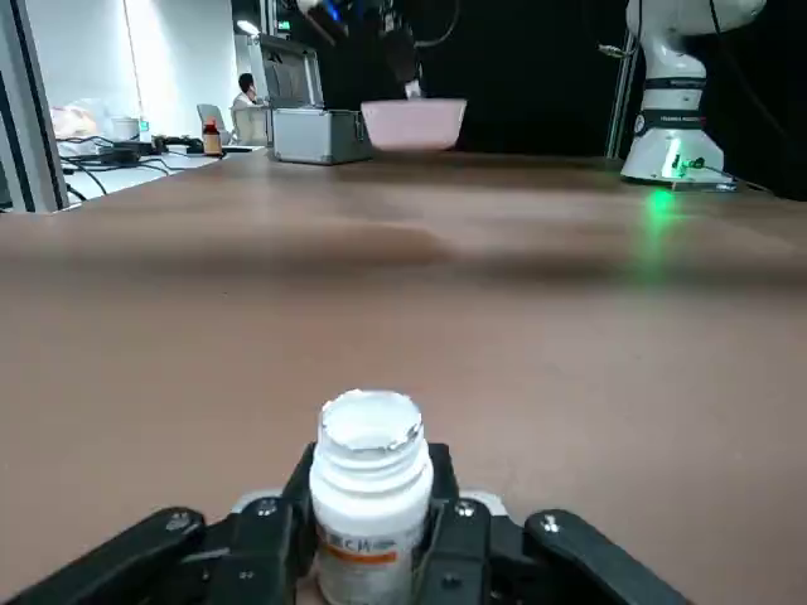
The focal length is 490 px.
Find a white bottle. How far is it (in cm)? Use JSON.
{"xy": [371, 504], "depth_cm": 11.7}
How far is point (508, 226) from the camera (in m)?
0.597
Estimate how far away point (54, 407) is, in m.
0.218
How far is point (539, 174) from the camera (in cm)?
109.4
